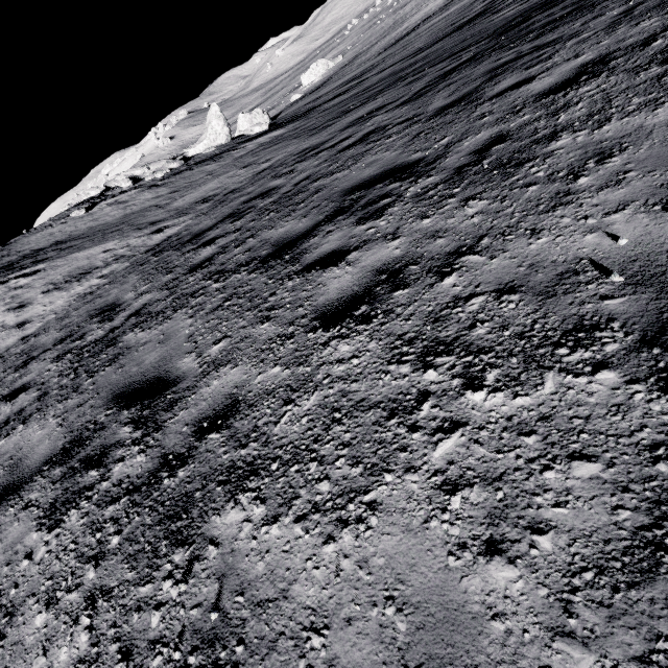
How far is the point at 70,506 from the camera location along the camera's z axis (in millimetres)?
2715

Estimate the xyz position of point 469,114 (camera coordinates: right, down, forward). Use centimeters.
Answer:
(202, -328, 499)

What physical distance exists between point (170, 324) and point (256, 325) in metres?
1.86

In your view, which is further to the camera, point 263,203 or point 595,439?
point 263,203

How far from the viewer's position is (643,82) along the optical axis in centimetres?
322

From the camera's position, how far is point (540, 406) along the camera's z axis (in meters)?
1.56

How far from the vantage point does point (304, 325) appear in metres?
2.97

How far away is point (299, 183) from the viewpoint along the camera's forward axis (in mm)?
6957

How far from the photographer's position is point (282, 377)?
103 inches

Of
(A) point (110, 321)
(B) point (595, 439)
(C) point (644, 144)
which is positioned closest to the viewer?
(B) point (595, 439)

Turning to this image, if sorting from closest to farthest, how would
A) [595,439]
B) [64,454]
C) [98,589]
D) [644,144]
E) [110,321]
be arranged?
[595,439] → [98,589] → [644,144] → [64,454] → [110,321]

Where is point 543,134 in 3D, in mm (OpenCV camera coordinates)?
(2149, -2052, 3430)

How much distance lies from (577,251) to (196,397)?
3087 mm

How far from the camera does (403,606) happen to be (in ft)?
4.22

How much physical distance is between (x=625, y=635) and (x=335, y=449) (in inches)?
50.6

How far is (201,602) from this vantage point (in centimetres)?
166

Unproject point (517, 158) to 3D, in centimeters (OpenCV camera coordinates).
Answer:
(182, -175, 332)

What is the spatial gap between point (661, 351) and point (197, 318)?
13.8 feet

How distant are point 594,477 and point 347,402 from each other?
1.25 m

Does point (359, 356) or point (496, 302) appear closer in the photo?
point (496, 302)

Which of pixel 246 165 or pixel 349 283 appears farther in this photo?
pixel 246 165

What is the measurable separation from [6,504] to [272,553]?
3.27 metres

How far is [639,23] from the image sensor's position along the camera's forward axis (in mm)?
4406
